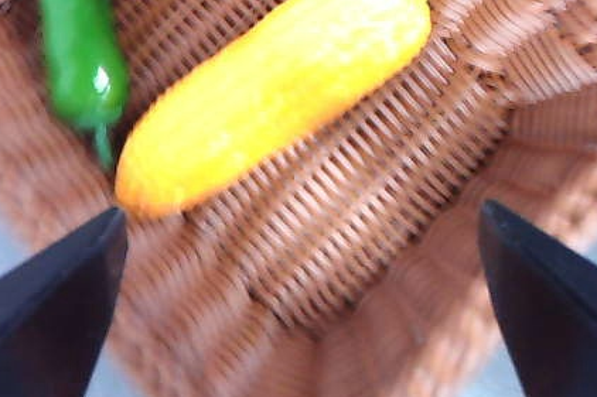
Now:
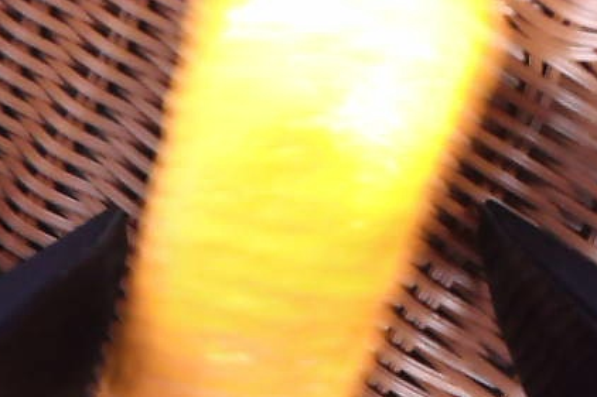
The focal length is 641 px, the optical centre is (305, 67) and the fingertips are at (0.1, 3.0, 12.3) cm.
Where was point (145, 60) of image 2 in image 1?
out of view
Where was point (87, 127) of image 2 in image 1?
[193, 11]
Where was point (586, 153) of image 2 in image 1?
[436, 80]
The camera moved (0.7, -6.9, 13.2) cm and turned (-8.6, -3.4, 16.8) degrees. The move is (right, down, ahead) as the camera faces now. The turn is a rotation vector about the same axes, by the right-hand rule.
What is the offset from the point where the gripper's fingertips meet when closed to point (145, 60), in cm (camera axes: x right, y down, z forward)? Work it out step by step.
Same point in image 1: out of view, so can't triangulate
Depth ≈ 14.9 cm
Right of the camera = (x - centre x) × depth / focal length = (145 - 305) × 14.9 / 641 = -3.7 cm
Down from the camera = (y - centre y) × depth / focal length = (60 - 67) × 14.9 / 641 = -0.2 cm
From the fingertips = (right, down, depth) - fingertips = (-3.7, -0.2, 14.9) - (0.1, 3.0, 12.3) = (-3.8, -3.2, 2.6) cm
Between the fingers? no
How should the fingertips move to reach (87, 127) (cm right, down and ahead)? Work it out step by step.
Same point in image 1: (193, 11)
Lens distortion: small
Corrected for the turn = (193, 11) rotated by (8.6, 3.4, -16.8) degrees = (204, -56)
Parallax in y = -56 - 127 = -183 px
Pixels from centre = -56 - 67 = -123 px
Depth = (focal length × move down - pixels from centre × move ahead) / parallax = (641 × (-6.9) - (-123) × 13.2) / (-183) = (-4422.9 - (-1623.6)) / (-183) = -2799.3 / (-183) = 15.3 cm
Right of the camera = (x - centre x) × depth / focal length = (87 - 305) × 15.3 / 641 = -5.2 cm
Down from the camera = (y - centre y) × depth / focal length = (127 - 67) × 15.3 / 641 = 1.4 cm
From the fingertips = (right, down, depth) - fingertips = (-5.2, 1.4, 15.3) - (0.1, 3.0, 12.3) = (-5.3, -1.6, 3.0) cm
Between the fingers? no
